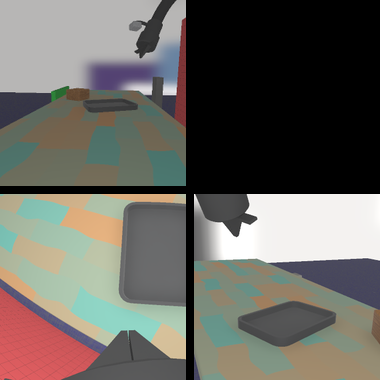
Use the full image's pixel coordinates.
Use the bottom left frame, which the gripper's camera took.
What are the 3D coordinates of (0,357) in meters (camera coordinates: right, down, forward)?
(-0.348, 0.255, 0.514)

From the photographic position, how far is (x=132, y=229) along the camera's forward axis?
1.074 feet

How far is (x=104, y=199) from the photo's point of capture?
359 millimetres

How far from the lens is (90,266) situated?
353mm

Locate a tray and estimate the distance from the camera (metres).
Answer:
(161,254), 0.304 metres

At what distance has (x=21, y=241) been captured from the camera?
430 millimetres

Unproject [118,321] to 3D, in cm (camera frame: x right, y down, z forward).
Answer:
(5.1, 6.9, 32.3)

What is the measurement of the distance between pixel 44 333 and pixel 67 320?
0.612 m

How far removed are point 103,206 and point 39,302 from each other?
275mm

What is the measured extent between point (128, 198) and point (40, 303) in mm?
322

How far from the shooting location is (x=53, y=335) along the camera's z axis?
0.927 m

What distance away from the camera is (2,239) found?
1.513 ft

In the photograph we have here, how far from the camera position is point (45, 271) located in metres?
0.391

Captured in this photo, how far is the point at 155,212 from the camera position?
0.314 metres
